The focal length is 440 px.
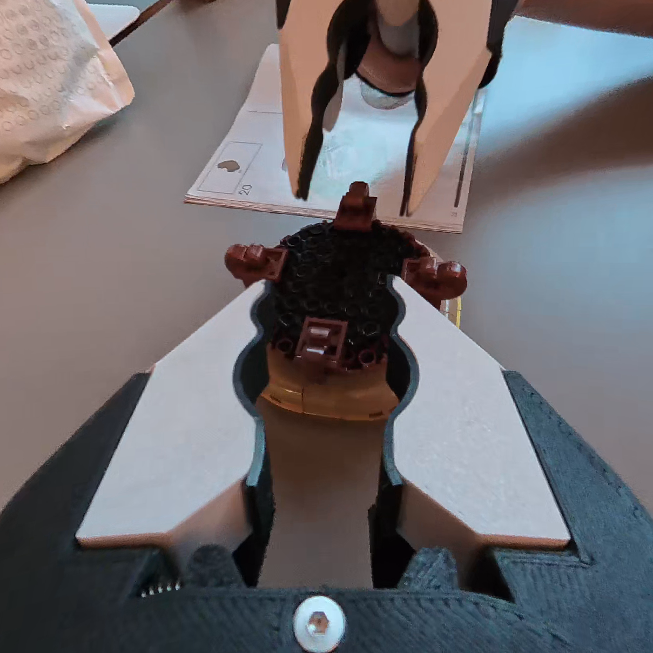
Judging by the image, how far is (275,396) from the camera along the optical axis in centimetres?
17.4

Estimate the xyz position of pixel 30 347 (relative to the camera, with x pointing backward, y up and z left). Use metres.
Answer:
(-0.233, -0.011, 0.157)

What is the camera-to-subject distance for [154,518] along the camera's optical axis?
0.066 m

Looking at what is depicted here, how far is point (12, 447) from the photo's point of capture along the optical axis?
0.202 meters

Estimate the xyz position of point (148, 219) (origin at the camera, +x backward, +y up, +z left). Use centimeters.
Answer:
(-27.9, 6.9, 11.4)

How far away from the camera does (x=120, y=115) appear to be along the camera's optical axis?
355mm

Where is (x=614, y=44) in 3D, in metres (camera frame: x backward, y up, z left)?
(-0.321, 0.212, -0.216)

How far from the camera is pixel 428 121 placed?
0.159m

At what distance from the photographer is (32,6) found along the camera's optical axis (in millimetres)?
289

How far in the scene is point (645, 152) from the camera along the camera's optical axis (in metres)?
0.255

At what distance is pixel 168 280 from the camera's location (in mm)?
248

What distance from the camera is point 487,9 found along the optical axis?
15.8 cm
